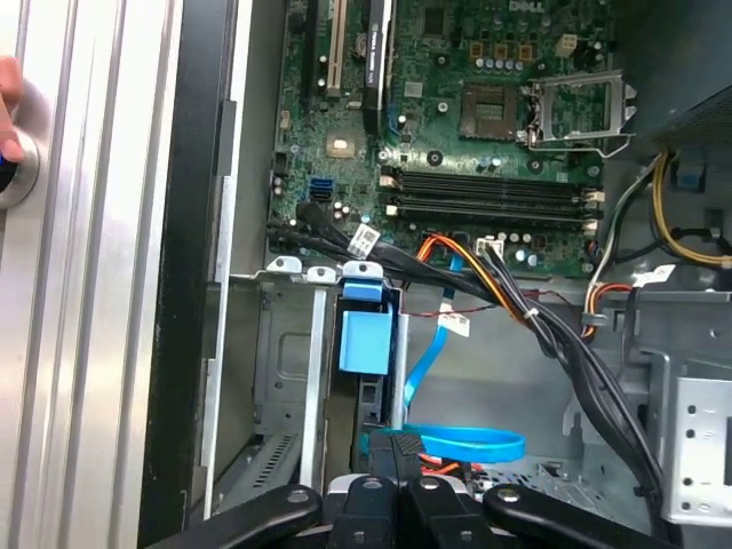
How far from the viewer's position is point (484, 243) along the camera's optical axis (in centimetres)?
31.8

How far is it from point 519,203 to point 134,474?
36.9 cm

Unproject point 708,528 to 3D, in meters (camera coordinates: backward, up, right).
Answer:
(-0.195, -0.108, 0.149)

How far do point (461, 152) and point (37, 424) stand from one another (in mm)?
402

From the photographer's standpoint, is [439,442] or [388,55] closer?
[439,442]

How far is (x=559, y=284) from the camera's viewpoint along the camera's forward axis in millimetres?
343

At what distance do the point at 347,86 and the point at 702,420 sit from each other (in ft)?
0.992

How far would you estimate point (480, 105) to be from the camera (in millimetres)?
343

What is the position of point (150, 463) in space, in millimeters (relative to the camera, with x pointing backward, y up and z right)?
(-183, -75, -86)

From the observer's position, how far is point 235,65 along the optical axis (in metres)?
0.192

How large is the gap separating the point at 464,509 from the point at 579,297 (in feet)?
0.920

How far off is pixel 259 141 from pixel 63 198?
19.4cm

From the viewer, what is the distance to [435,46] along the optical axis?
346 mm

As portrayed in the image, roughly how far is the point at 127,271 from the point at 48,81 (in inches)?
6.82

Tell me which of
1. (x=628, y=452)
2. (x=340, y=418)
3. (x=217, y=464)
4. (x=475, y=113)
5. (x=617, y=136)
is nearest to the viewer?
(x=340, y=418)

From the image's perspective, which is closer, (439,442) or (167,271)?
(167,271)

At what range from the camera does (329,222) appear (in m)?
0.284

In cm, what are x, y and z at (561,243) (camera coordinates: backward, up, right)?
(-33.8, 2.7, 14.8)

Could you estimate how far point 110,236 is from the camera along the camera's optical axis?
1.208 ft

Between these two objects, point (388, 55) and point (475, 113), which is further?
point (475, 113)

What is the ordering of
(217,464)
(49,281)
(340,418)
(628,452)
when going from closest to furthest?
(340,418), (628,452), (217,464), (49,281)

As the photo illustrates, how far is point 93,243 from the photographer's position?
1.209ft

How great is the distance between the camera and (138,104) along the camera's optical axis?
371 millimetres
